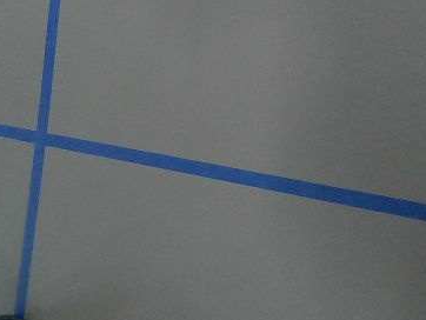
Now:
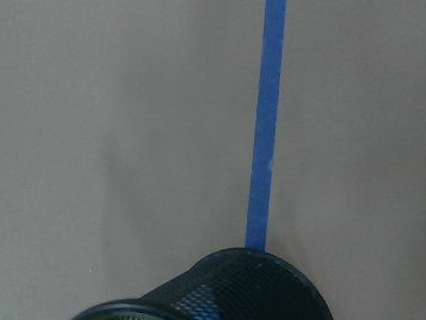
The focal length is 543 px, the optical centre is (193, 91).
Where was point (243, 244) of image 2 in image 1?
[12, 312]
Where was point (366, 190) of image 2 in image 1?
[74, 289]
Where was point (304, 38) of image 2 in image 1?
[49, 196]
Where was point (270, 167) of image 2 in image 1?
[28, 269]
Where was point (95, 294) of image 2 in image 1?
out of view
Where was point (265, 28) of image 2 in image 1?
[30, 187]
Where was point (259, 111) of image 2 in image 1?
[25, 235]
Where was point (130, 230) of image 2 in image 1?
out of view
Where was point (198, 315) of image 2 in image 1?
out of view
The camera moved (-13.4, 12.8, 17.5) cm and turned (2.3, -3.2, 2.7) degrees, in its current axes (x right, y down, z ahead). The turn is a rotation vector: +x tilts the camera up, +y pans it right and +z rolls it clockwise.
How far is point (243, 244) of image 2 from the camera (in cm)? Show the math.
Match in image 1: (12, 312)
Lens distortion: small
Corrected for the turn = (12, 312) rotated by (-2.3, 3.2, -2.7) degrees = (53, 342)
Disparity in x = 53 - 243 = -190 px
Pixels from centre = 53 - 193 = -140 px
Depth = (focal length * move right - pixels from centre * move ahead) / disparity = (543 * (-13.4) - (-140) * 17.5) / (-190) = (-7276.2 - (-2450)) / (-190) = -4826.2 / (-190) = 25.4 cm
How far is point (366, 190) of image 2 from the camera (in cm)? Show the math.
Match in image 1: (74, 289)
Lens distortion: small
Corrected for the turn = (74, 289) rotated by (-2.3, 3.2, -2.7) degrees = (114, 317)
Disparity in x = 114 - 366 = -252 px
Pixels from centre = 114 - 193 = -79 px
Depth = (focal length * move right - pixels from centre * move ahead) / disparity = (543 * (-13.4) - (-79) * 17.5) / (-252) = (-7276.2 - (-1382.5)) / (-252) = -5893.7 / (-252) = 23.4 cm
